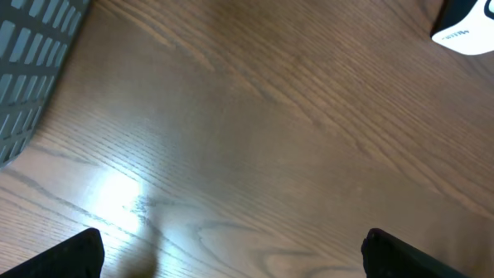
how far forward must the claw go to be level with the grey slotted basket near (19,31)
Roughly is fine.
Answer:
14 centimetres
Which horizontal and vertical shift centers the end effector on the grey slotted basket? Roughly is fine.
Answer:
Left by 15 centimetres, up by 6 centimetres
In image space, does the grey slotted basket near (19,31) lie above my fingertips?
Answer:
Yes
